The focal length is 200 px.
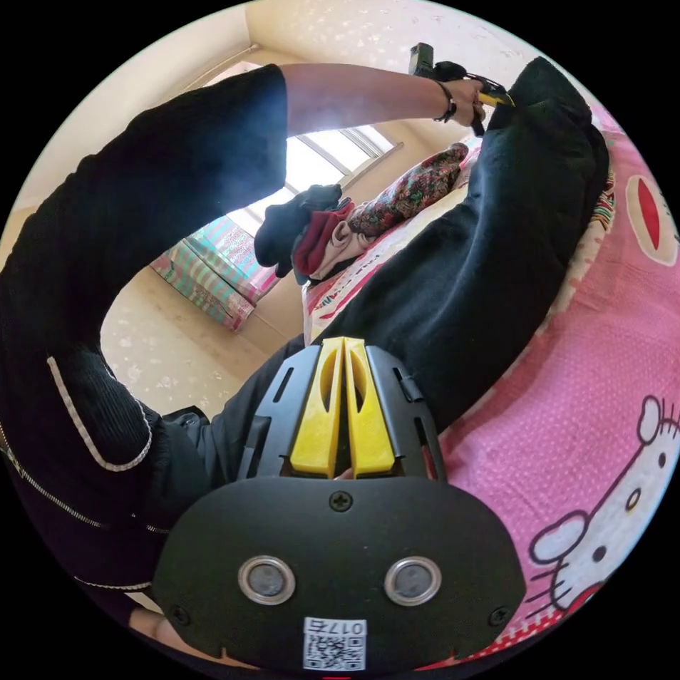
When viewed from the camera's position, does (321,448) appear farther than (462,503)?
Yes

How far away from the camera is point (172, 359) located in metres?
0.85

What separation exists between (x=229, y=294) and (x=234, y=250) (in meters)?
0.34

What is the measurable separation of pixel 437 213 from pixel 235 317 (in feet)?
4.79

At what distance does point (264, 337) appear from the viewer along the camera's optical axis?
5.278ft

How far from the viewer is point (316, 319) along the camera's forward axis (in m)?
0.42

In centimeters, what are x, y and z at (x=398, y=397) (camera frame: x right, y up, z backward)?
(2.5, -2.4, -7.9)

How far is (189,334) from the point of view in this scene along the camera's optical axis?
1.10 metres

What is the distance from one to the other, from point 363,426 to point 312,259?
2.126ft

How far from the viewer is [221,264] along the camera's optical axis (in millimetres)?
1199

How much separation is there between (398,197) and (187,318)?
1.49m

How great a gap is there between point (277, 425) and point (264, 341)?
5.479ft

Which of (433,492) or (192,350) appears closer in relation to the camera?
(433,492)

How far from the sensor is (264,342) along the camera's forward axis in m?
1.62

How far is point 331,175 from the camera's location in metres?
1.39

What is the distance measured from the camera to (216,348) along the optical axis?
122.4cm

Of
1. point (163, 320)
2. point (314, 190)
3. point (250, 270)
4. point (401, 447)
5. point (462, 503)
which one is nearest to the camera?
point (462, 503)

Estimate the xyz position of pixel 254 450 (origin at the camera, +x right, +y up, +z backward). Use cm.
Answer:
(-3.1, -3.9, -6.1)

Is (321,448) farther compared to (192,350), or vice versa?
(192,350)

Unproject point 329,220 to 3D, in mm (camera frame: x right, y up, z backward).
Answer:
(-32, 367, -551)

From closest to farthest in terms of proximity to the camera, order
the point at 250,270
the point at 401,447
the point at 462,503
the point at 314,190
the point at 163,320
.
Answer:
the point at 462,503 < the point at 401,447 < the point at 314,190 < the point at 163,320 < the point at 250,270

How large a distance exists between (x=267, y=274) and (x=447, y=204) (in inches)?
53.09

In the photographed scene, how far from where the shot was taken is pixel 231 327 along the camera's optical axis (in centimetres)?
146.5
